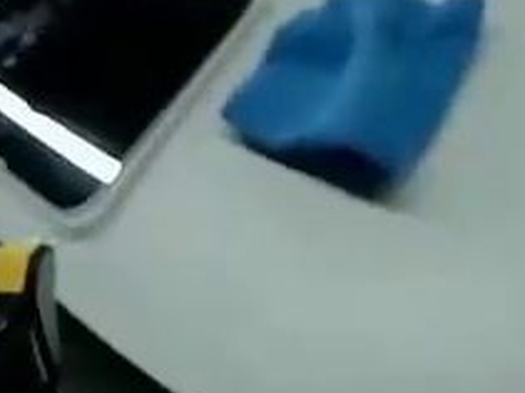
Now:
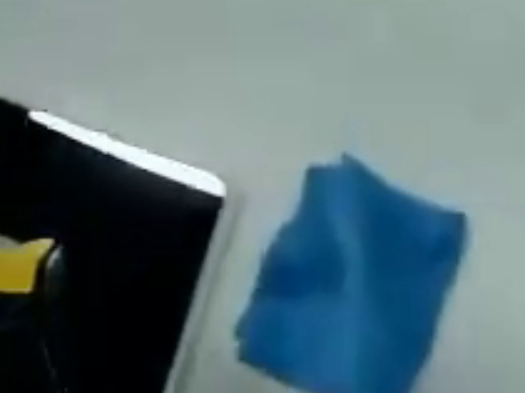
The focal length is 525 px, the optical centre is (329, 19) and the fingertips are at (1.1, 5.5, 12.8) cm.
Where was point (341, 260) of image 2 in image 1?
[353, 32]
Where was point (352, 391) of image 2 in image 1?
[343, 159]
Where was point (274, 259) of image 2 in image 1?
[285, 37]
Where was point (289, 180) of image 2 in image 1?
out of view
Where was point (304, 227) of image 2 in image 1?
[323, 11]
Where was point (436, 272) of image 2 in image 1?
[450, 44]
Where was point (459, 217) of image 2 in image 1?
out of view
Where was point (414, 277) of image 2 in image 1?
[425, 46]
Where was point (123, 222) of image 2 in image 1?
[142, 22]
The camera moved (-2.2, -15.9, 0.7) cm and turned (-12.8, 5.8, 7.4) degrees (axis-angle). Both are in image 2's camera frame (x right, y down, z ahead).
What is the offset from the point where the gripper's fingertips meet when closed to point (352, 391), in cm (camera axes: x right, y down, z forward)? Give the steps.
Match in image 1: (343, 159)
Lens distortion: too large to triangulate
Estimated depth: about 18.1 cm
Right of the camera: about 0.9 cm
Down from the camera: about 15.7 cm
Offset = (right, down, depth) - fingertips = (0.9, 15.7, 18.1) - (1.1, 5.5, 12.8) = (-0.2, 10.2, 5.3) cm
Between the fingers? no
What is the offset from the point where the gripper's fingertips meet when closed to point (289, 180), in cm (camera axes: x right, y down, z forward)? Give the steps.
Match in image 1: out of view, so can't triangulate
Estimated depth: about 26.6 cm
Right of the camera: about -2.1 cm
Down from the camera: about 8.4 cm
Offset = (right, down, depth) - fingertips = (-2.1, 8.4, 26.6) - (1.1, 5.5, 12.8) = (-3.2, 2.9, 13.8) cm
Between the fingers? no
